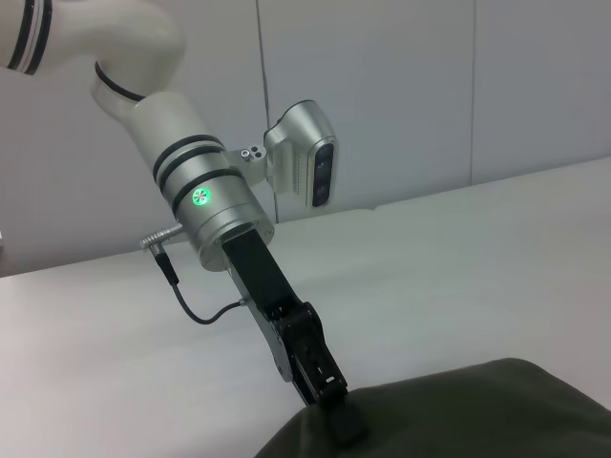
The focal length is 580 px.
Query: The surface at column 354, row 91 and the surface at column 474, row 15: distance?
A. 51.2 cm B. 24.8 cm
Result: B
Query: Kindly provide the distance between the surface at column 570, row 184 and the surface at column 51, row 276.
A. 180.0 cm B. 84.1 cm C. 825.2 cm D. 385.4 cm
Result: B
Query: Depth estimate for the surface at column 454, row 37, please.
A. 61.8 cm B. 97.0 cm C. 239.0 cm D. 152.3 cm
Result: B
